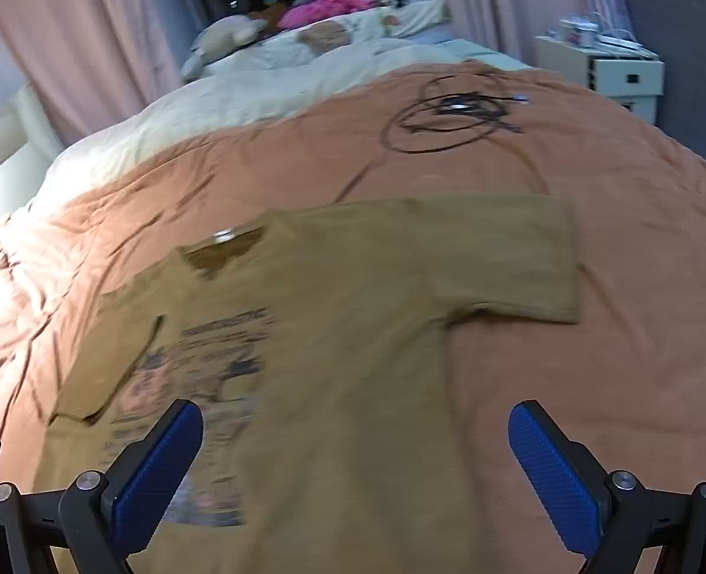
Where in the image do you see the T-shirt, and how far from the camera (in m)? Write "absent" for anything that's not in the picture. [360, 373], 0.313 m
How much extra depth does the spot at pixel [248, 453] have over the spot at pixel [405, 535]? 0.080 m
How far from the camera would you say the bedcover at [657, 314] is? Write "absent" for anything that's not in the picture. 0.263 m
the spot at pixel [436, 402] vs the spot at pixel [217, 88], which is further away the spot at pixel [217, 88]
